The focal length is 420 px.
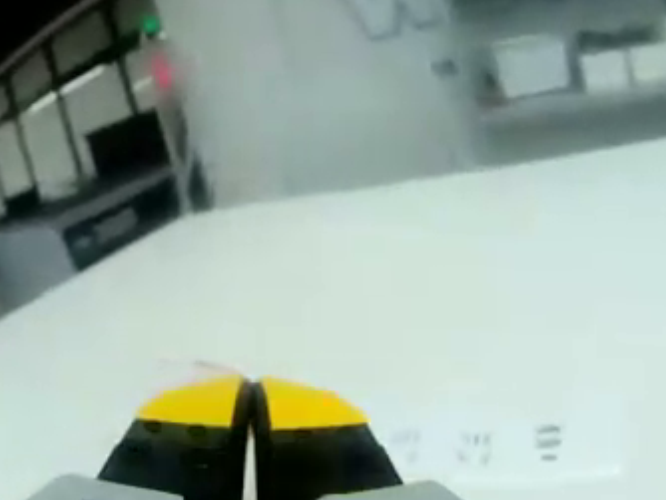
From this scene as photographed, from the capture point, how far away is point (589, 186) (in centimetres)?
51.1

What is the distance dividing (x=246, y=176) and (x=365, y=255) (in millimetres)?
2625

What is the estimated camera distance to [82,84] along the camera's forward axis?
11.022 feet

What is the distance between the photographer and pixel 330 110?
2.734 meters

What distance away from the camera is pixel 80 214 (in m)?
1.995

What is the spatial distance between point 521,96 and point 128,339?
7.294 feet

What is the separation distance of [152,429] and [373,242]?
0.481 meters

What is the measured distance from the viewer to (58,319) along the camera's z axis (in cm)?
52.4

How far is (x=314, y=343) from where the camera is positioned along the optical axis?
36.8 centimetres

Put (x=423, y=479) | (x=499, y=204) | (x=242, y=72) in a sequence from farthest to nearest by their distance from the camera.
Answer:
1. (x=242, y=72)
2. (x=499, y=204)
3. (x=423, y=479)

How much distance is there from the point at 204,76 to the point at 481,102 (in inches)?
75.56

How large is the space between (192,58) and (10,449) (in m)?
3.022

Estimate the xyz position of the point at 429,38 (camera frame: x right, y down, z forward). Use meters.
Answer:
(0.676, -1.301, 2.428)

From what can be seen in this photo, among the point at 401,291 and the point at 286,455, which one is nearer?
the point at 286,455

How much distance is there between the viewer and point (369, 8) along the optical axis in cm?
244.2

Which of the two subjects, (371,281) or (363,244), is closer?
(371,281)

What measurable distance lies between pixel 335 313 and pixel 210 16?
287.6cm

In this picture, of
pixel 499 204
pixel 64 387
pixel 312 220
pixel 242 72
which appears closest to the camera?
pixel 64 387

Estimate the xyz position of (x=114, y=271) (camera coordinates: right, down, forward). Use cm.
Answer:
(-38.6, 4.9, 68.9)

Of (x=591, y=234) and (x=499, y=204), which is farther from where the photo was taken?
(x=499, y=204)

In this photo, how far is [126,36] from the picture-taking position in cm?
309.3

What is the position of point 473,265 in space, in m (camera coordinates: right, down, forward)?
(0.144, 0.020, 0.419)

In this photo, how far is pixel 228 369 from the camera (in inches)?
13.87
